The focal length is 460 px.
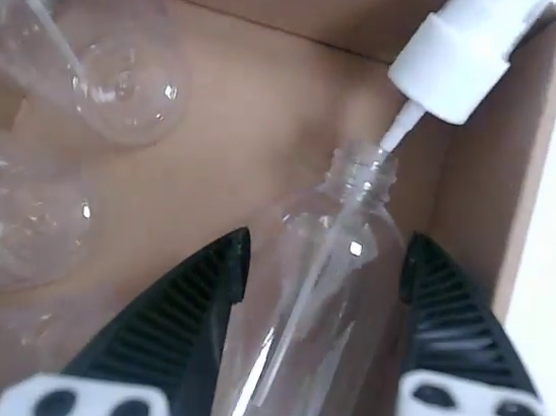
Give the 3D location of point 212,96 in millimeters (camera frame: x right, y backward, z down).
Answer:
(-24, -171, -42)

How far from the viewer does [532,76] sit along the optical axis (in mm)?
120

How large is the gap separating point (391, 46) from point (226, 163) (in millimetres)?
73

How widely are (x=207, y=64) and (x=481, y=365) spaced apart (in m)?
0.137

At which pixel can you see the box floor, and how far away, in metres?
(257, 136), 0.169 metres

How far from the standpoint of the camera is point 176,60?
0.170 m

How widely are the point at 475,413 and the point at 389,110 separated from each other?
4.75 inches

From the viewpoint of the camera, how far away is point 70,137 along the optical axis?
0.557 feet

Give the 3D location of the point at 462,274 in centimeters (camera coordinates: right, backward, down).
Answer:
(4.4, -11.0, 1.6)

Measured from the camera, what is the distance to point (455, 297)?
0.337 feet

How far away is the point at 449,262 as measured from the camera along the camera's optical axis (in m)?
0.115

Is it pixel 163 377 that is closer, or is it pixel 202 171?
pixel 163 377

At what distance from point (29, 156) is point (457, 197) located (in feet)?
0.490

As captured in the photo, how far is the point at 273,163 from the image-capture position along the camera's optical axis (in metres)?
0.169

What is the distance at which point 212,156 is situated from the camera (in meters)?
0.169

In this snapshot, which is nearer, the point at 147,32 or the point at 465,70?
the point at 465,70

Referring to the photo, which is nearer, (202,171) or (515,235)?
(515,235)

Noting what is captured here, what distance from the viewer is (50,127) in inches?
6.73
